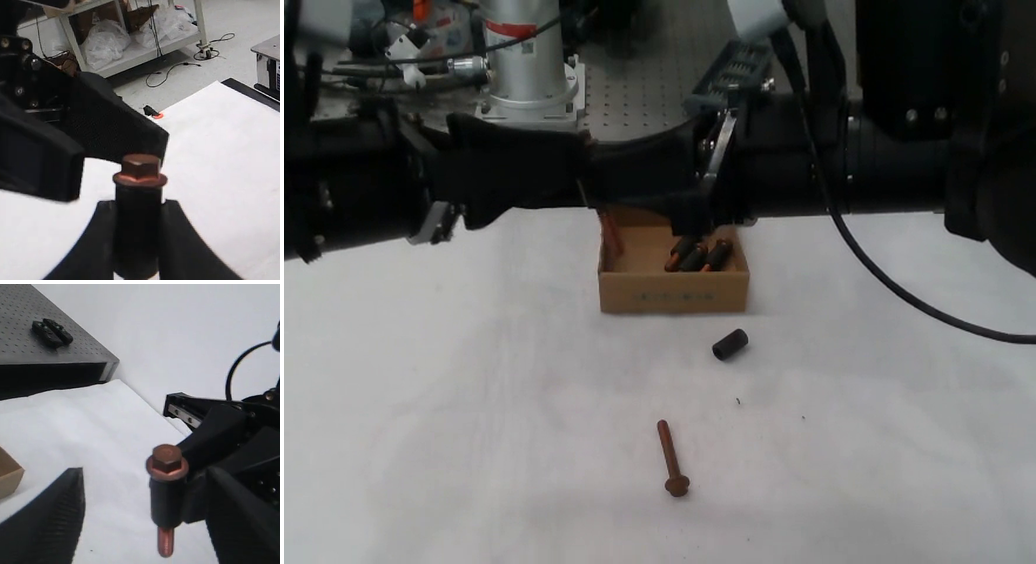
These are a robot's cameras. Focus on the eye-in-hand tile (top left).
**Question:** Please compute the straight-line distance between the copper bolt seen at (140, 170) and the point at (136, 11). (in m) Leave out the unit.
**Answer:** 2.42

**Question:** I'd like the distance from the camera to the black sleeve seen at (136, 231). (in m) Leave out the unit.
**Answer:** 0.11

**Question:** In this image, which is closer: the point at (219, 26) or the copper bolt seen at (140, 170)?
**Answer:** copper bolt seen at (140, 170)

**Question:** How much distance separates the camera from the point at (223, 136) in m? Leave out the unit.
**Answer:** 0.58

